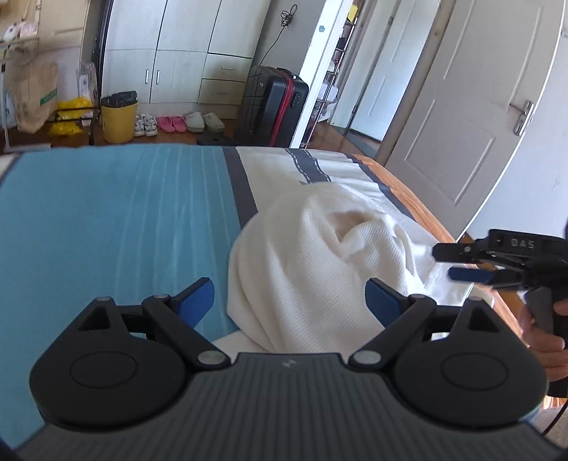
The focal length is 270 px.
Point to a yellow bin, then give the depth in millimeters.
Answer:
[119, 121], 1173 millimeters

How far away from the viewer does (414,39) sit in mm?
2219

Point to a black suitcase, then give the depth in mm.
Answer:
(273, 106), 1181 mm

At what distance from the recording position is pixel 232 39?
1.527 metres

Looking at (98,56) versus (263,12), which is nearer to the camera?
(98,56)

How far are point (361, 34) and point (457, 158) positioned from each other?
5.906ft

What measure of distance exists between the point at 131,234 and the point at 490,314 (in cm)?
34.8

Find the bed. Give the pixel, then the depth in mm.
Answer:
(107,220), 291 mm

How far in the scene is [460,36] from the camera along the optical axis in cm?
127.3

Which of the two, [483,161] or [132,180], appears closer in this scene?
[132,180]

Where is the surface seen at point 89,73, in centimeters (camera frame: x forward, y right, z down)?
(111.0, -126.1, -95.8)

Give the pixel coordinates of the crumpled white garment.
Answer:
(312,255)

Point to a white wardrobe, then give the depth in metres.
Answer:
(178, 53), 1.386 metres

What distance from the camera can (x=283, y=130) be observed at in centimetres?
129.2

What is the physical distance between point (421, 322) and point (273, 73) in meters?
1.298

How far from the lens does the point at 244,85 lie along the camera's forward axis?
5.991 feet

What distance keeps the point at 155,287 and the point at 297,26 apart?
164.1 cm

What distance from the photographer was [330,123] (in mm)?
2906

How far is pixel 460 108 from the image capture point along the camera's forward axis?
1.450m

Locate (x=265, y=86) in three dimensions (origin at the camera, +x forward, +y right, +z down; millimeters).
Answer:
(1133, -112, -653)

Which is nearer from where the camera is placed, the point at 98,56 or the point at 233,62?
the point at 98,56

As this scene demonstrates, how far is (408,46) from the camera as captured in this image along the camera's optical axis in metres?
2.294
